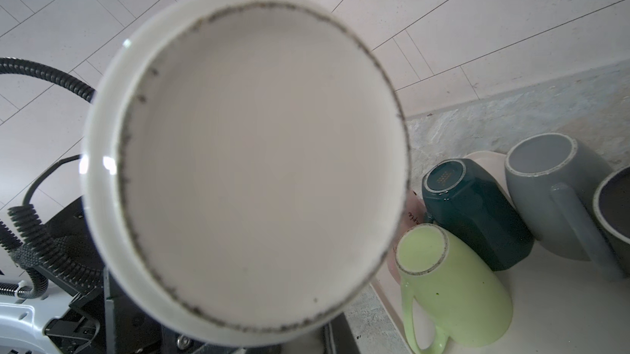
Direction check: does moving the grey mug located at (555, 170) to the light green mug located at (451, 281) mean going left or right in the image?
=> left
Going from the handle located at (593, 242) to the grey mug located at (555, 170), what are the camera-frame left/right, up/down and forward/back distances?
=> left 18 mm, then up 53 mm, then forward 13 mm
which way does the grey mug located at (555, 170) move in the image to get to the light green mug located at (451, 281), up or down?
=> down
